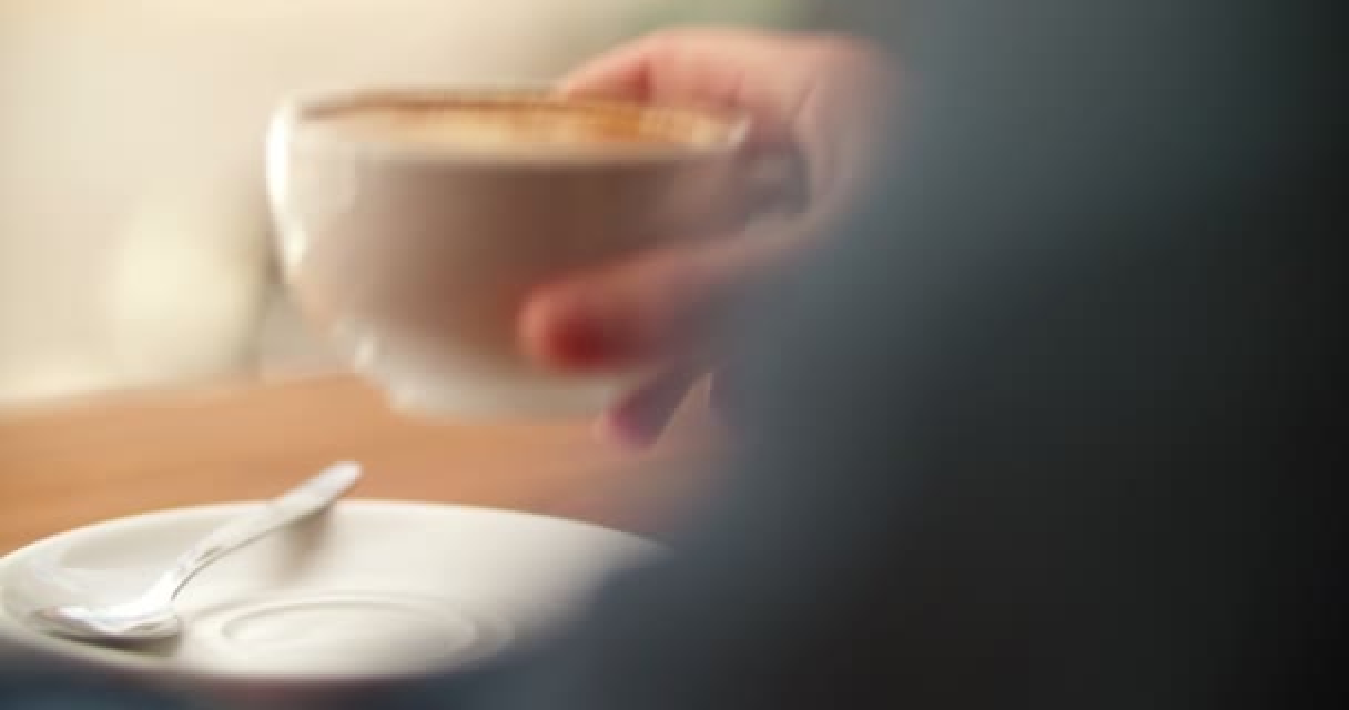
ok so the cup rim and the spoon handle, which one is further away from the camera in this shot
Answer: the spoon handle
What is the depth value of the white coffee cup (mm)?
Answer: 538 millimetres
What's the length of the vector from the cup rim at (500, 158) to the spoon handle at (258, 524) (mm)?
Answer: 186 millimetres
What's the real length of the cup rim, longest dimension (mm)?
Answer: 100 millimetres
